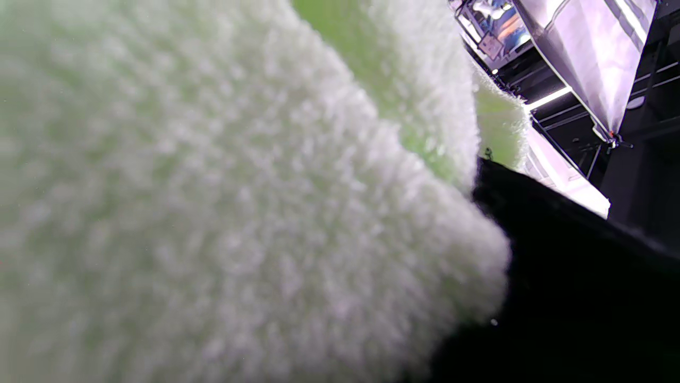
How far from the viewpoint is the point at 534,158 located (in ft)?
2.986

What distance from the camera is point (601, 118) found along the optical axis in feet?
4.135

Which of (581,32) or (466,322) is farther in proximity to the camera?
(581,32)

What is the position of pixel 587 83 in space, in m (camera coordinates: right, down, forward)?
(1.131, -0.480, 1.252)

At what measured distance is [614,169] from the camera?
288.2cm

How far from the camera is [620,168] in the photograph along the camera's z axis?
283.8 centimetres

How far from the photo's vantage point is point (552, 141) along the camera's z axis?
955 mm

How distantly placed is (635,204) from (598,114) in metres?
1.980

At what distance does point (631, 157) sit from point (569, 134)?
4.326ft

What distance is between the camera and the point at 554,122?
4118 millimetres

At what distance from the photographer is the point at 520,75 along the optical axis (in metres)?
5.237

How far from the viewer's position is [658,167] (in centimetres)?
275.1

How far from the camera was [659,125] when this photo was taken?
2.810 m

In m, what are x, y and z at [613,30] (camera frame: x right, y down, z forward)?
(1.411, -0.803, 1.406)

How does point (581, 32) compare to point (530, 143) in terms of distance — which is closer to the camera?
point (530, 143)

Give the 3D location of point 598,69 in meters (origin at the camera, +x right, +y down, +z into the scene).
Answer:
(1.222, -0.557, 1.294)

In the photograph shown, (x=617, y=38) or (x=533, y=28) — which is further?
(x=617, y=38)

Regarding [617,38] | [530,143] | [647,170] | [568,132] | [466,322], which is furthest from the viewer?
[568,132]

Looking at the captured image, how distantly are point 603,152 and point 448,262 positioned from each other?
426.3cm

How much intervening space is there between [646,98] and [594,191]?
10.379ft

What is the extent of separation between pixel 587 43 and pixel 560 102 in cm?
364.6

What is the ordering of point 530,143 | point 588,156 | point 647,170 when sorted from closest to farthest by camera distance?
1. point 530,143
2. point 647,170
3. point 588,156

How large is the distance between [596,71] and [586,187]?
69.7 cm
